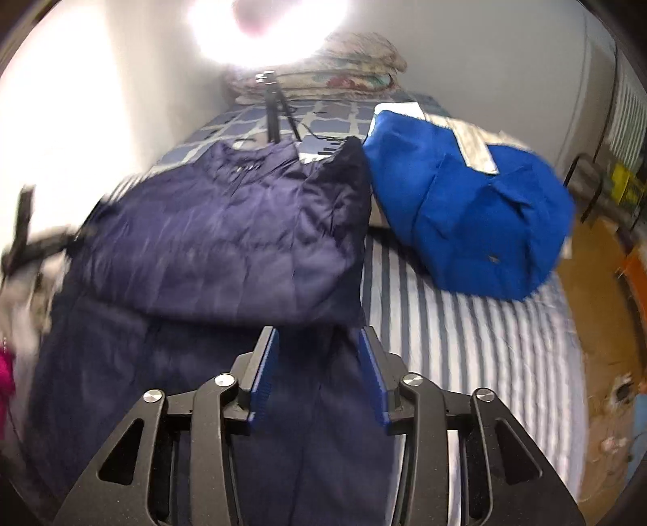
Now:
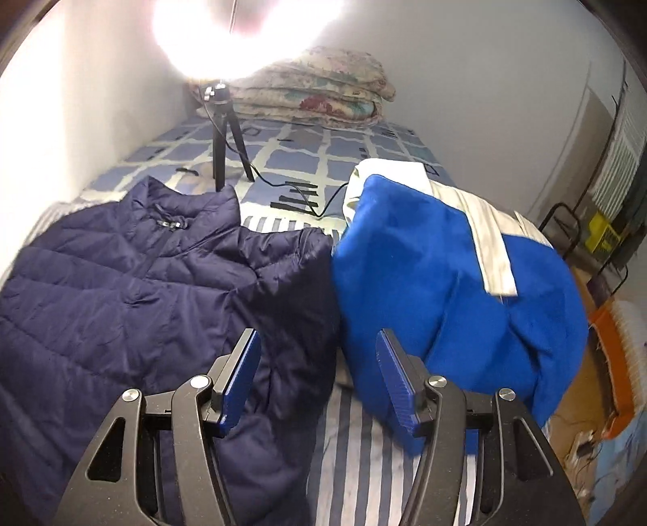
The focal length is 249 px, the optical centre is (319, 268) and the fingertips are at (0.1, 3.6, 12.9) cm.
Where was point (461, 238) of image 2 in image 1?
[447, 141]
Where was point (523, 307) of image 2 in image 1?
[503, 180]
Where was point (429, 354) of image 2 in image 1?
[424, 202]
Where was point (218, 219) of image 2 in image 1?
[284, 155]
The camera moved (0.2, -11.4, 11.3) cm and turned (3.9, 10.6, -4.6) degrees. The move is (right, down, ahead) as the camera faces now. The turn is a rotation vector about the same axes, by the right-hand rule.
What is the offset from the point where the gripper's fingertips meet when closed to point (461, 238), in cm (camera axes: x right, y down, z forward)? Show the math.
In image 1: (447, 141)
Lens distortion: too large to triangulate
Estimated depth ~ 20.1 cm
Right of the camera ~ 13.1 cm
Down from the camera ~ -2.7 cm
Offset = (right, down, depth) - fingertips = (13.1, -2.7, 20.1) - (0.1, 3.6, 12.9) = (13.0, -6.3, 7.2) cm
Would the fingertips close on that exact spot? no
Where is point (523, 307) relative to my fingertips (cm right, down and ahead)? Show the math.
In image 1: (503, 180)
Lens distortion: too large to triangulate
Estimated depth ~ 17.2 cm
Right of the camera ~ 19.1 cm
Down from the camera ~ 3.7 cm
Offset = (right, down, depth) - fingertips = (19.1, 3.7, 17.2) - (0.1, 3.6, 12.9) = (19.0, 0.1, 4.3) cm
Would the fingertips close on that exact spot? no
